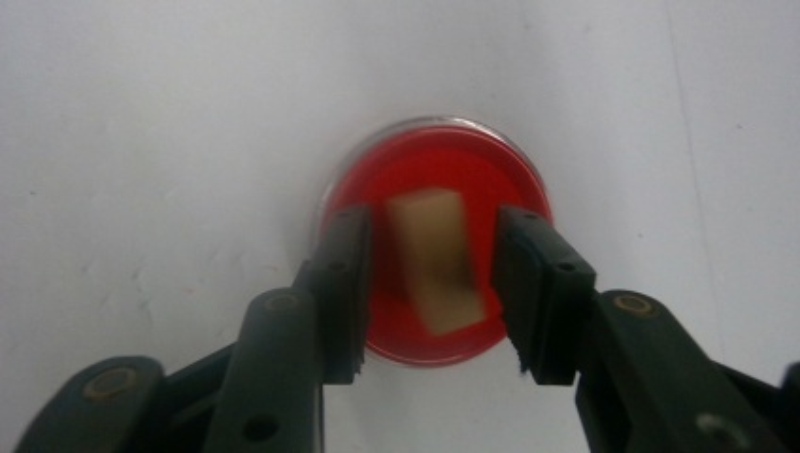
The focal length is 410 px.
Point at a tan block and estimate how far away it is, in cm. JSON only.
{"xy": [434, 259], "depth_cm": 9.9}
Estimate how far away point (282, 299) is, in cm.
7.2
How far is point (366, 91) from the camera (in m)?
0.13
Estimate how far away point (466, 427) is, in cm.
16.1
